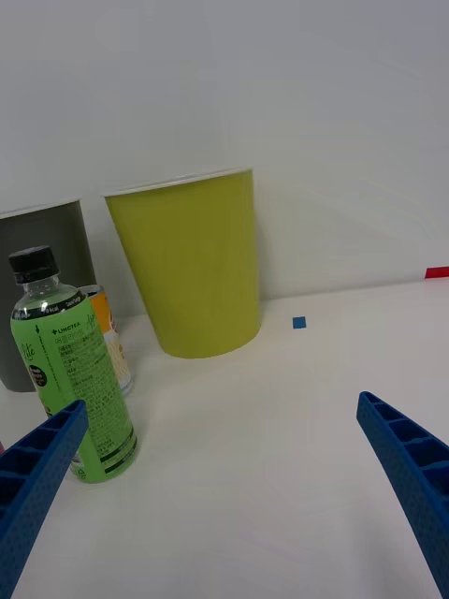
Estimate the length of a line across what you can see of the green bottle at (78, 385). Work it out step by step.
Physical size ≈ 20.4 cm
Edge pixels: (24, 250), (114, 475)
Size in the image = √((114 - 24)² + (475 - 250)²) = 242 px
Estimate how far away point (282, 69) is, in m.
0.509
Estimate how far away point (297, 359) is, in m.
0.456
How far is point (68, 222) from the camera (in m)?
0.450
